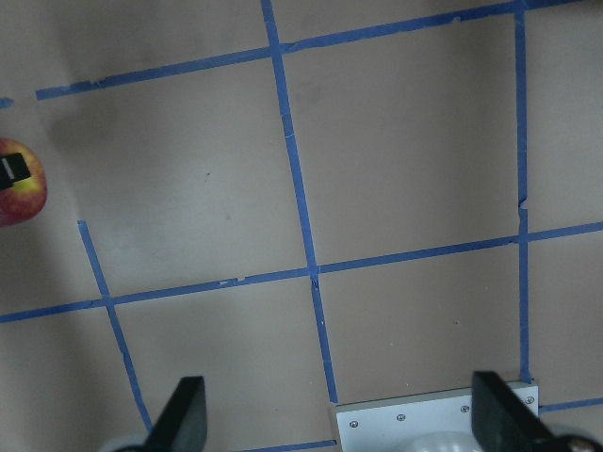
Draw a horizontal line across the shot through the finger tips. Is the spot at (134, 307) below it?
No.
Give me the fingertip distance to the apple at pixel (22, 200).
Roughly 34.2 centimetres.
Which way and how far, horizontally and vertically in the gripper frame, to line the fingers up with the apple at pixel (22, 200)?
Left by 25.4 centimetres, up by 5.6 centimetres.
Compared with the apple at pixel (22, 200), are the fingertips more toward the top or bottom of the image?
Bottom.
